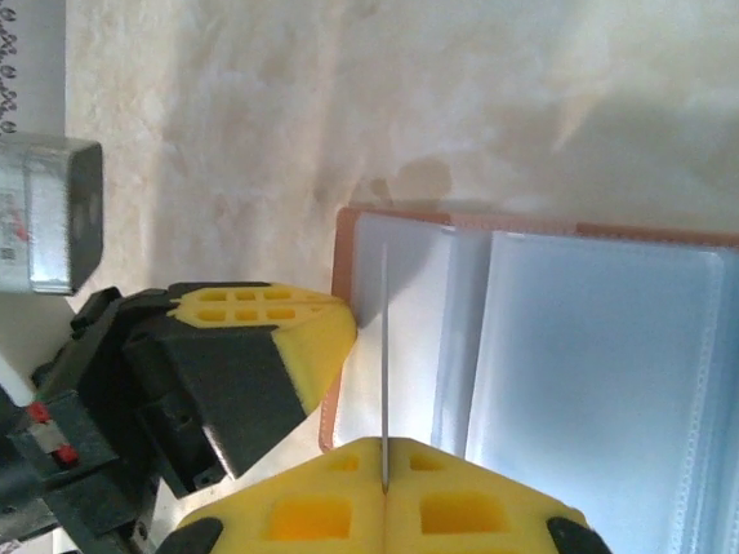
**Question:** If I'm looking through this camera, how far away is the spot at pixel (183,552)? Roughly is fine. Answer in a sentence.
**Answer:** The range from the camera to the spot at pixel (183,552) is 0.06 meters.

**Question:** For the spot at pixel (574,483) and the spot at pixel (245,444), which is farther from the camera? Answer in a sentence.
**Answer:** As for the spot at pixel (574,483) and the spot at pixel (245,444), the farther away is the spot at pixel (245,444).

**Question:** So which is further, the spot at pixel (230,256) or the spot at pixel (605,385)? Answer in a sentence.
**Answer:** Depth comparison of the spot at pixel (230,256) and the spot at pixel (605,385): the farther is the spot at pixel (230,256).

